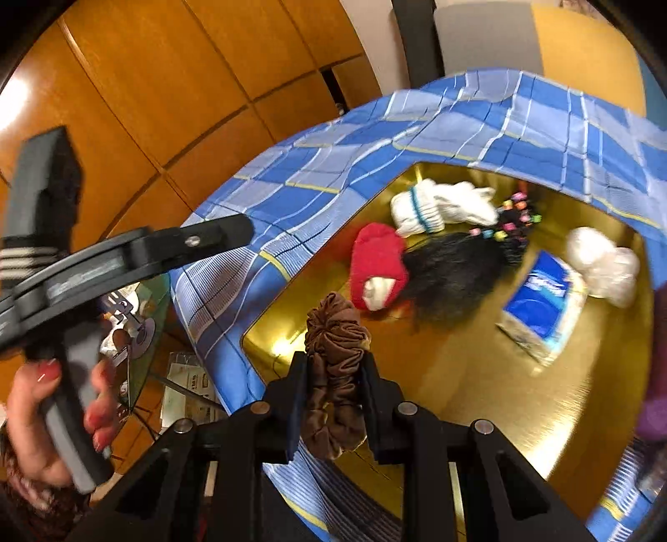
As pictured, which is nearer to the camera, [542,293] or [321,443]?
[321,443]

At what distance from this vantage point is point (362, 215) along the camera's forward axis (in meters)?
0.246

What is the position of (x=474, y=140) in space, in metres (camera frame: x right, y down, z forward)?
(0.241, -0.256, 0.332)

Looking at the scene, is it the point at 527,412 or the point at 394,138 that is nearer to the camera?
the point at 527,412

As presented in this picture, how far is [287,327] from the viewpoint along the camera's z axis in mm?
228

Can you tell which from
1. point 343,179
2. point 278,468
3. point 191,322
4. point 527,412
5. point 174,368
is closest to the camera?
point 527,412

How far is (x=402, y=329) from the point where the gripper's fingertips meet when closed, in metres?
0.097

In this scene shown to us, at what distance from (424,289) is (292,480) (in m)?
0.191

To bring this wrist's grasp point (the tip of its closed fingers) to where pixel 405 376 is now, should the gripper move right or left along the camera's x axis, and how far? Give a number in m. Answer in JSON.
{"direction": "right", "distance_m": 0.055}

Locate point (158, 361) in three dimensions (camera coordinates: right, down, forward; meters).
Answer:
(-0.630, 0.257, 0.752)

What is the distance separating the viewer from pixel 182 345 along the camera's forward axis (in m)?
0.818

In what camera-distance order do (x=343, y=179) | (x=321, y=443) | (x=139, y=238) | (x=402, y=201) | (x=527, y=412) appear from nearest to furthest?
(x=139, y=238)
(x=321, y=443)
(x=527, y=412)
(x=402, y=201)
(x=343, y=179)

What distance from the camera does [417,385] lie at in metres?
0.175

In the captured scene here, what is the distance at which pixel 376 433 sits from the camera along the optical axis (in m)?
0.070

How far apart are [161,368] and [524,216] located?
105.2 centimetres

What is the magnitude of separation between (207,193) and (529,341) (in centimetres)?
89.9

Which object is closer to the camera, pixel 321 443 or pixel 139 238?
pixel 139 238

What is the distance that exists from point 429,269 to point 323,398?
5.71 inches

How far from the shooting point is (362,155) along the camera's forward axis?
380 mm

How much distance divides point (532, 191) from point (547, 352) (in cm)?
16.1

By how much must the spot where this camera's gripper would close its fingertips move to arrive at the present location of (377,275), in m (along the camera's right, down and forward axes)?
(0.036, -0.049, 0.077)

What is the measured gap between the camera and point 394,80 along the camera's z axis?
0.990 meters

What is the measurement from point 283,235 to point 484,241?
25.3 cm

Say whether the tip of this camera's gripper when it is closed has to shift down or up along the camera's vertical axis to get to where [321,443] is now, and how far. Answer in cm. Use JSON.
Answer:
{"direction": "down", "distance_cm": 3.2}

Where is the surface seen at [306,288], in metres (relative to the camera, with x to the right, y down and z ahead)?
(-0.023, -0.002, 0.230)

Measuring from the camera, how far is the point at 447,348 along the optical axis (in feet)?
0.595

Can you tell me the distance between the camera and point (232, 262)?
15.13 inches
